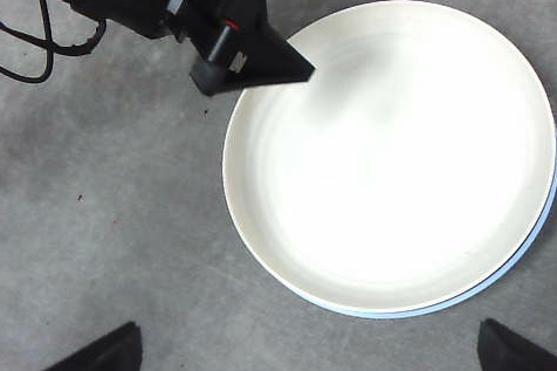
Say whether the arm needs to shift left or right to align with the white plate at (389, 155). Answer in JSON. -> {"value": "right"}
What advance is still needed to bring the fingertips level with the white plate at (389, 155)? I need it in cm. Answer in JSON. -> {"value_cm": 24.1}
Sideways adjustment for the blue plate at (535, 228)? I need it in cm. Answer in JSON. Use signs: + is right. -> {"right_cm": 12.4}
